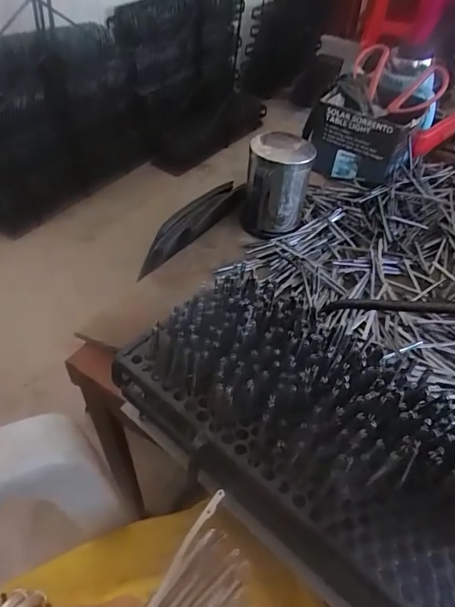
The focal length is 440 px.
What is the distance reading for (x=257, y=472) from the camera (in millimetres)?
284

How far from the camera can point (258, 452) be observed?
29.2 cm

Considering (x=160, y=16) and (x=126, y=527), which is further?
(x=160, y=16)

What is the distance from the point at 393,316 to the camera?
48.4cm

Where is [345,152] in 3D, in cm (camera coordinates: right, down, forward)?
(17.0, -21.6, 63.9)

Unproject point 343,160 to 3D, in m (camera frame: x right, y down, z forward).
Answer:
(0.168, -0.208, 0.648)

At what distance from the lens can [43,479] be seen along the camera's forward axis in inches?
12.06

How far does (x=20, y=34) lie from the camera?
110.5 centimetres

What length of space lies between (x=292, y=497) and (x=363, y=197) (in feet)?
1.48

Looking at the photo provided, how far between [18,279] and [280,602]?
1.04 m

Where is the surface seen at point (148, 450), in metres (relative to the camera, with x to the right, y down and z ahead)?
(-0.151, 0.280, 0.848)

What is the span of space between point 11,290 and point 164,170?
663 millimetres

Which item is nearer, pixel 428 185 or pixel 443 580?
pixel 443 580

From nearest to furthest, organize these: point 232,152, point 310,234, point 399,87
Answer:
point 310,234
point 399,87
point 232,152

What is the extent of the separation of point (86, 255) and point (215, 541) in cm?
107.7

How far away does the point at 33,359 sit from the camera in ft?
3.90

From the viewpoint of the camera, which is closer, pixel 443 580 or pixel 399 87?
pixel 443 580

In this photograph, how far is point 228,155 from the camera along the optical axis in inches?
60.13

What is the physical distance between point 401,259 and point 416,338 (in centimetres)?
11.7

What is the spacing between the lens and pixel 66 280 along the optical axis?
117.6 centimetres

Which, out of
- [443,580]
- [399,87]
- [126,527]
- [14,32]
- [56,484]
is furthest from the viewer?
[14,32]

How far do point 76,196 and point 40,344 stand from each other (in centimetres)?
55.7

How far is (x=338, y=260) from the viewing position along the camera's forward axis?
53.3 centimetres
